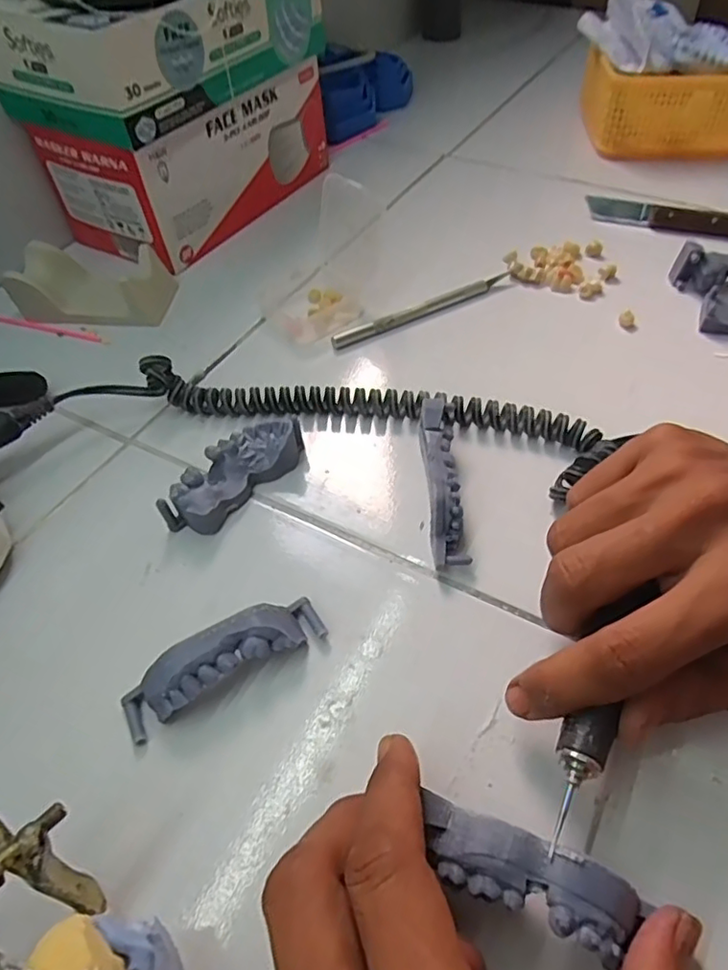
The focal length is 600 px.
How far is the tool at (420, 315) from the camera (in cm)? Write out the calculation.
Opposite edges: (331, 345), (505, 278)
Real span across the line of sight ≈ 12.4 cm
Apparent span = √((505 − 331)² + (345 − 278)²) = 186 px
Distance = focal length × real span ÷ apparent span = 600 × 12.4 ÷ 186 = 40.0 cm
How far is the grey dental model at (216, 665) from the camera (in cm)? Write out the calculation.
Opposite edges: (125, 715), (312, 605)
Real span across the line of sight ≈ 8.8 cm
Apparent span = √((312 − 125)² + (715 − 605)²) = 217 px
Distance = focal length × real span ÷ apparent span = 600 × 8.8 ÷ 217 = 24.3 cm
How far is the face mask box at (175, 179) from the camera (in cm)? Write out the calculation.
Opposite edges: (58, 200), (326, 139)
Real span across the line of sight ≈ 21.0 cm
Apparent span = √((326 − 58)² + (200 − 139)²) = 275 px
Distance = focal length × real span ÷ apparent span = 600 × 21.0 ÷ 275 = 45.8 cm
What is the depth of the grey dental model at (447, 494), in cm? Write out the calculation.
Opposite edges: (428, 397), (453, 566)
Real span across the line of sight ≈ 8.3 cm
Apparent span = √((453 − 428)² + (566 − 397)²) = 171 px
Distance = focal length × real span ÷ apparent span = 600 × 8.3 ÷ 171 = 29.1 cm
